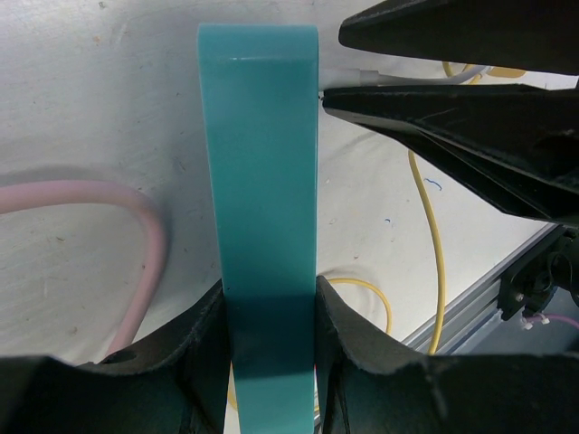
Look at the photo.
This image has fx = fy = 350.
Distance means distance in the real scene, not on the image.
| point-to-point distance the spot at pixel <505, 155>–the spot at pixel <232, 238> | 74 millimeters. |
| the spot at pixel <296, 162> or the spot at pixel <505, 155> in front | The spot at pixel <505, 155>. |
| the spot at pixel <232, 238> compared to the spot at pixel <163, 269>, nearer | The spot at pixel <232, 238>. |
